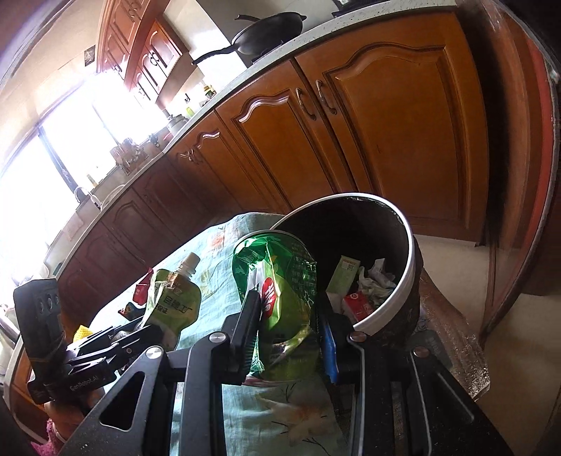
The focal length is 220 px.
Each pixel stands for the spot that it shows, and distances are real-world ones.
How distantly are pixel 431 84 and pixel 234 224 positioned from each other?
0.544 m

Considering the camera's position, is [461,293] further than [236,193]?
No

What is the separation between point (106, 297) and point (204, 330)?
5.081ft

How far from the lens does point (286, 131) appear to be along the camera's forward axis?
65.7cm

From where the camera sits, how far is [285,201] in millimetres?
987

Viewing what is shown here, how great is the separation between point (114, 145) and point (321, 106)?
1.974 metres

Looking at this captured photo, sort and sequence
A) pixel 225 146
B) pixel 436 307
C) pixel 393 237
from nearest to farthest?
1. pixel 393 237
2. pixel 436 307
3. pixel 225 146

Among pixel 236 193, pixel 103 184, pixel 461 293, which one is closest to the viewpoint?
pixel 461 293

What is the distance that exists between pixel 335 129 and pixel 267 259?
576mm

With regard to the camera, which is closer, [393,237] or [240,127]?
[393,237]

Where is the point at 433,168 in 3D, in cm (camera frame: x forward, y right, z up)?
(46.2, 40.6, 19.6)

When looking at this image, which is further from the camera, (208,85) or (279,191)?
(208,85)

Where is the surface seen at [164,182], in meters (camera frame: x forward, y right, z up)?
(1.361, -0.882, 0.422)

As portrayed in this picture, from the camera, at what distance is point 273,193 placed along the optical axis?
99.1 cm

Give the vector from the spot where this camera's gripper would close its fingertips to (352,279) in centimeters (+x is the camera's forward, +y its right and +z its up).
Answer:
(16.5, 9.6, -1.9)

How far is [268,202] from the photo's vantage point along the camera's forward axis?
3.536 ft

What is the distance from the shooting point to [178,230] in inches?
58.67

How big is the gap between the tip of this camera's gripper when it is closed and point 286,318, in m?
0.040

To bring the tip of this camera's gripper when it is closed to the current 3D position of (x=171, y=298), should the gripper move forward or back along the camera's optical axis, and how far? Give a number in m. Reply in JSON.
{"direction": "forward", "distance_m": 0.050}

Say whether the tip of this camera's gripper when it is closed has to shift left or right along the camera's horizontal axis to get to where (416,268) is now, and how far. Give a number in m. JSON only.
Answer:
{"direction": "right", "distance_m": 0.116}

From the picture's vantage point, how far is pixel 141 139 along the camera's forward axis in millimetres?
1475

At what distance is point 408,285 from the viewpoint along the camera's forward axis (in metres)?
0.151

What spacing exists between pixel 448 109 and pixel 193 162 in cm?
128.7

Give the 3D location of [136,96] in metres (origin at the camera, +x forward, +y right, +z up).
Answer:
(1.338, -1.411, 1.363)

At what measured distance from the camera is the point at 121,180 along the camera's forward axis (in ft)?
4.605

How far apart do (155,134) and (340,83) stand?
174.5 centimetres

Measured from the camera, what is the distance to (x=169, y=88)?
1.246m
